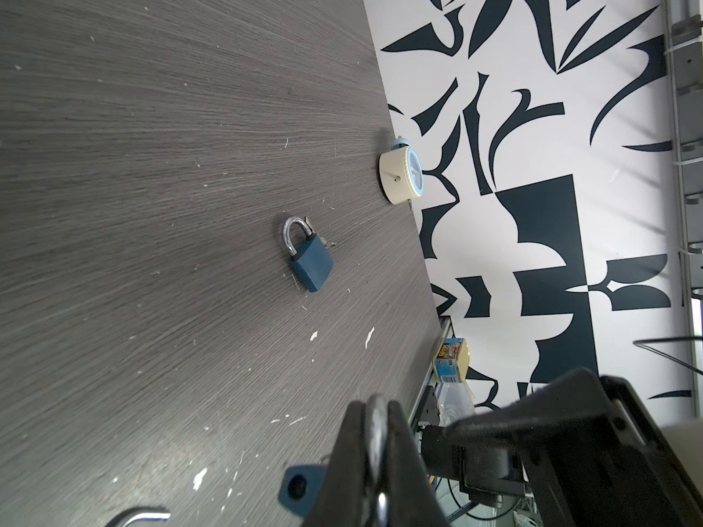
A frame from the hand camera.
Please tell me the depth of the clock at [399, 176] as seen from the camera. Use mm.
462 millimeters
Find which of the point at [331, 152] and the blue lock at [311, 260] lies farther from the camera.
The point at [331, 152]
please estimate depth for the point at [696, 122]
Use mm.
390 millimeters
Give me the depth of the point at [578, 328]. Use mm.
583 millimeters
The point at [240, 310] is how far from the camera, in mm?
243 millimeters
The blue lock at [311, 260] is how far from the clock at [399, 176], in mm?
238 millimeters
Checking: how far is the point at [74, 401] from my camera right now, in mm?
161 millimeters
